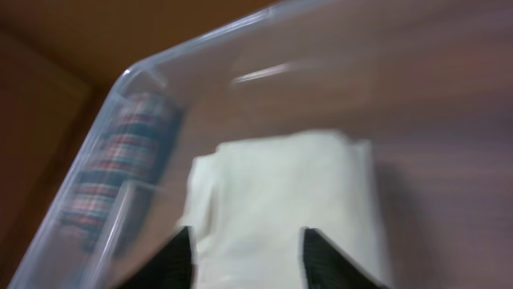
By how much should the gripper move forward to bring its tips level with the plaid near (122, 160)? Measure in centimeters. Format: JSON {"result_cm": 12.5}
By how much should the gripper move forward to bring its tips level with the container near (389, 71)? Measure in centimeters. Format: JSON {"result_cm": 18.4}
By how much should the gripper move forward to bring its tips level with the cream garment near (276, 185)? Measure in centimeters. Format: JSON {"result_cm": 7.0}
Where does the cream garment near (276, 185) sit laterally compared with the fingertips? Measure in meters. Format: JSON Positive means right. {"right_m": 0.014}
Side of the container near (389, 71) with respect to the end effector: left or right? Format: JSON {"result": "right"}
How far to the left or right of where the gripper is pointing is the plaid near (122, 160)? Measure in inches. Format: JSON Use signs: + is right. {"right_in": -4.5}
